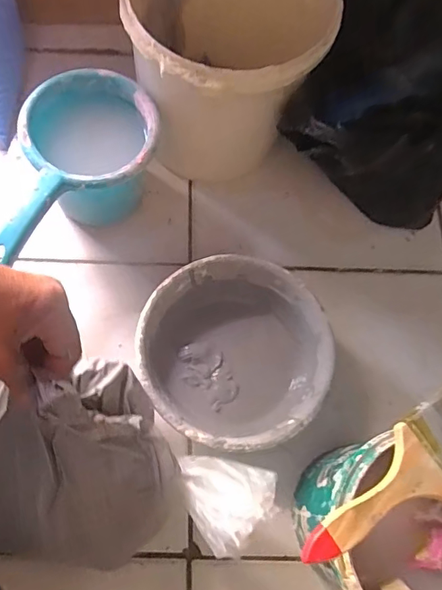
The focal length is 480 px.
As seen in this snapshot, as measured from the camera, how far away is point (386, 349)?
1.877 ft

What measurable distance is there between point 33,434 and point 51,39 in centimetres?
56.3

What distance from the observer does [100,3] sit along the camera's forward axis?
0.63 meters

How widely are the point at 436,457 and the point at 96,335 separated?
0.35m

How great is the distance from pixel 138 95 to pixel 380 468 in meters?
0.43

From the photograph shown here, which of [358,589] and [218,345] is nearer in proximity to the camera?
[358,589]

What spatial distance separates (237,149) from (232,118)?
67mm

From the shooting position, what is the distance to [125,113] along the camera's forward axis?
516mm

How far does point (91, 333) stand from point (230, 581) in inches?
11.60

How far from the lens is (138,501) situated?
398 mm

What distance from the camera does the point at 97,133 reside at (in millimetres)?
511

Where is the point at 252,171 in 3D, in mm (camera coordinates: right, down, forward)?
(36, -156, 622)

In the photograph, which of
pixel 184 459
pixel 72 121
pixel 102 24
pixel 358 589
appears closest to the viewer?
pixel 358 589

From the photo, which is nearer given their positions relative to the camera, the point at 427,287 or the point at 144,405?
the point at 144,405

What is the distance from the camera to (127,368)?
1.417 feet

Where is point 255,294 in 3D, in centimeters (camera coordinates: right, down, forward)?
(3.5, 0.1, 55.1)

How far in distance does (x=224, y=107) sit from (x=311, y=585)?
0.48 metres

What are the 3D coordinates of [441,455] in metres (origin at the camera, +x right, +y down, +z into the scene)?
(0.158, 0.118, 0.368)

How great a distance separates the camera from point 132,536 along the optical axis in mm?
402

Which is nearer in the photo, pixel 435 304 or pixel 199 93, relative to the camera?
pixel 199 93

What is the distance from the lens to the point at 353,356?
56.5cm

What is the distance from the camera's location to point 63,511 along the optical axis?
0.39 m

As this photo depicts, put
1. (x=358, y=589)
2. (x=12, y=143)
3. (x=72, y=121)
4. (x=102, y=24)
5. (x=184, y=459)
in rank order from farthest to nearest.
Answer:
(x=102, y=24), (x=12, y=143), (x=72, y=121), (x=184, y=459), (x=358, y=589)
